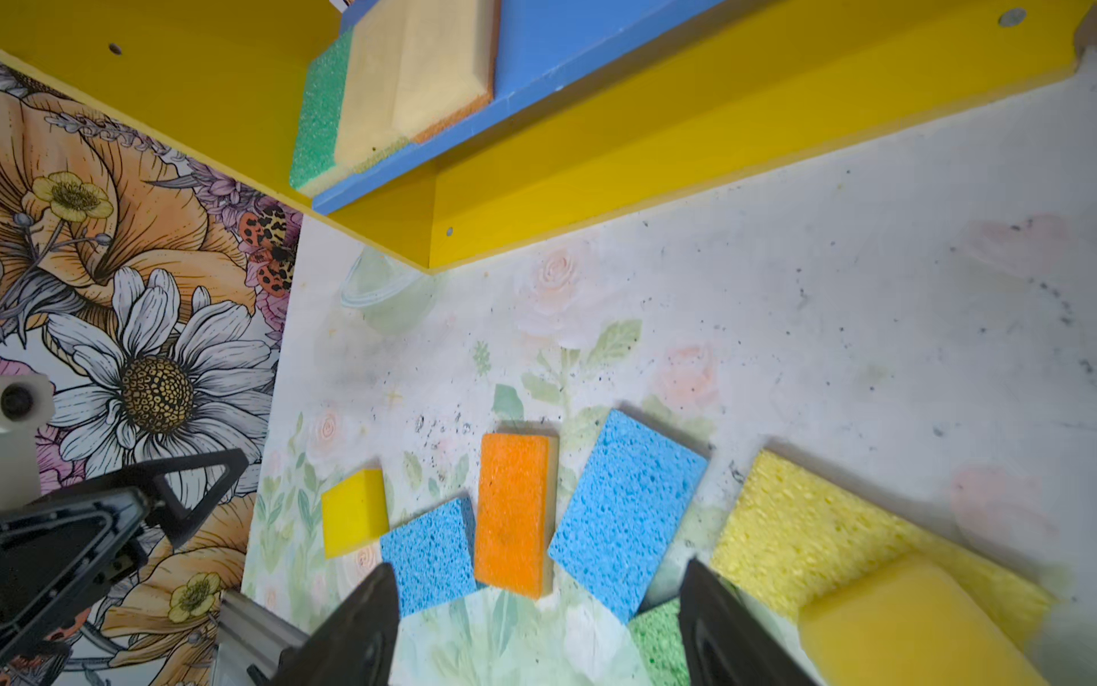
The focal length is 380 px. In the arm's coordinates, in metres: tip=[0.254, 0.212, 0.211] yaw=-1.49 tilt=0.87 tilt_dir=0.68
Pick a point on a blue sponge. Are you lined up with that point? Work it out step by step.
Blue sponge: pixel (641, 475)
Spot straight below the gripper: (701, 500)
Offset right in the image ≈ -0.036 m
Offset up in the image ≈ 0.015 m
Image right, in the arm's axes = (cos(yaw), sin(yaw)) = (cos(-1.49), sin(-1.49)) = (0.081, -0.997)
Image up, in the arm's axes = (-sin(yaw), cos(yaw)) = (0.997, 0.081)
Move = offset right × image right + offset up × image up = -0.036 × (0.081, -0.997) + 0.015 × (0.997, 0.081) = (0.012, 0.037) m
Goal = tip + move = (0.254, 0.212) + (0.012, 0.037) = (0.266, 0.249) m
Length of the move = √(0.012² + 0.037²) = 0.039 m
Lined up (within 0.02 m)? 0.039 ≥ 0.02, so no
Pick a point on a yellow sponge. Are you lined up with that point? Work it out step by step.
Yellow sponge: pixel (352, 503)
Spot straight below the gripper: (701, 500)
Offset right in the image ≈ -0.357 m
Offset up in the image ≈ -0.019 m
Image right, in the arm's axes = (cos(yaw), sin(yaw)) = (cos(-1.49), sin(-1.49)) = (0.081, -0.997)
Image up, in the arm's axes = (-sin(yaw), cos(yaw)) = (0.997, 0.081)
Move = offset right × image right + offset up × image up = -0.357 × (0.081, -0.997) + (-0.019) × (0.997, 0.081) = (-0.048, 0.354) m
Goal = tip + move = (0.254, 0.212) + (-0.048, 0.354) = (0.206, 0.566) m
Length of the move = √((-0.048)² + 0.354²) = 0.357 m
Lined up (within 0.02 m)? 0.357 ≥ 0.02, so no
